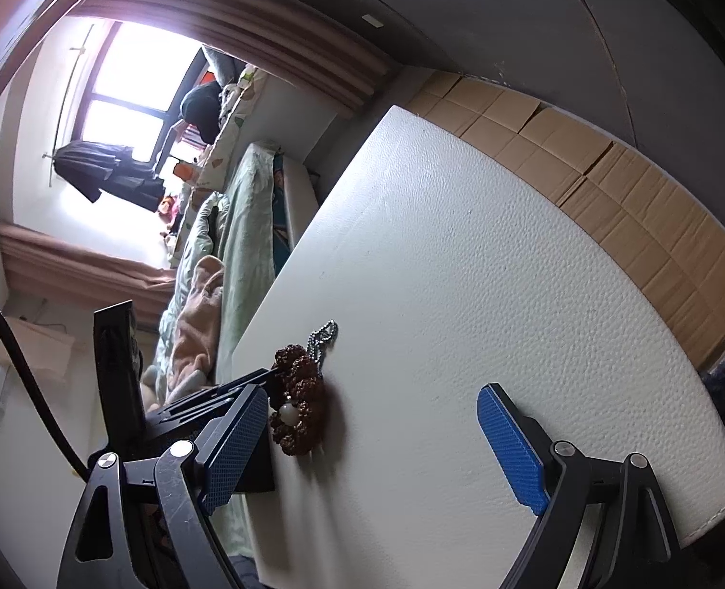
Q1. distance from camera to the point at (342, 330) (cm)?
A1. The depth is 21.6 centimeters.

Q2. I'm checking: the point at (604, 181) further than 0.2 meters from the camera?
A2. yes

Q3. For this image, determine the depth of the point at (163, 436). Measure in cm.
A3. That's 12.8 centimeters.

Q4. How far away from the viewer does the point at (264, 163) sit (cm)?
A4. 120.7 centimeters or so.

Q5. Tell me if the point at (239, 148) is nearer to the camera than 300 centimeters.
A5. yes

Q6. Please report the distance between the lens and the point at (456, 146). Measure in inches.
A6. Its depth is about 6.4 inches.

